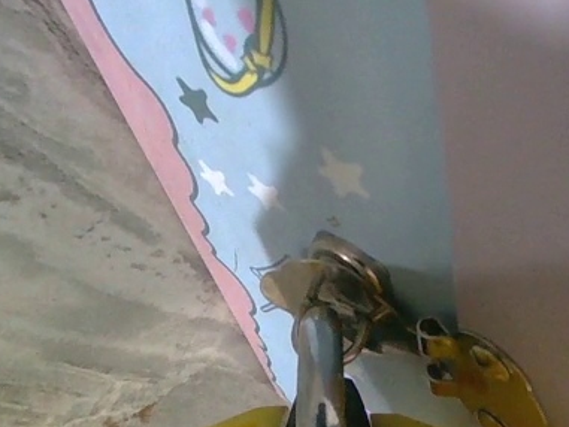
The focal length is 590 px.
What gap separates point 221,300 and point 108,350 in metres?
0.027

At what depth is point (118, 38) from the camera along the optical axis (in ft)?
0.259

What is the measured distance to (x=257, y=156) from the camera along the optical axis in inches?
3.03

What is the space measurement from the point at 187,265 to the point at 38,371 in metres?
0.032

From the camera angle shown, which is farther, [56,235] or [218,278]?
[218,278]

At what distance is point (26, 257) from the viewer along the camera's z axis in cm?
8.9

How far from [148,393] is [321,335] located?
0.221 ft

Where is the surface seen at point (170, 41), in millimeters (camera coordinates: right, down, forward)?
(-14, -21, 72)

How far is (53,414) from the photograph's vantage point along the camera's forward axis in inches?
4.10

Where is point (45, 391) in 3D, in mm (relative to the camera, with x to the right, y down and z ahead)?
(-41, 31, 101)

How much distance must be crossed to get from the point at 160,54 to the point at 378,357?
53mm

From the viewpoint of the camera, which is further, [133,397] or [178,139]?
[133,397]

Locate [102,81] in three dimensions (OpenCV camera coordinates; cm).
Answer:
(-2.7, -1.9, 8.7)

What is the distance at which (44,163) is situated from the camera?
8.5 centimetres

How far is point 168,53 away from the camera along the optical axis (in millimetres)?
74

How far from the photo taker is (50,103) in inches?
3.25

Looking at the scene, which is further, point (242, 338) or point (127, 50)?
point (242, 338)

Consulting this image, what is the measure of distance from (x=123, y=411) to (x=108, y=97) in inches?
2.50

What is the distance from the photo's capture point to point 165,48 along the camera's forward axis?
0.074 m

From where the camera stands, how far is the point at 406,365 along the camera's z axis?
3.27 inches

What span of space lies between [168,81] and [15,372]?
54 millimetres
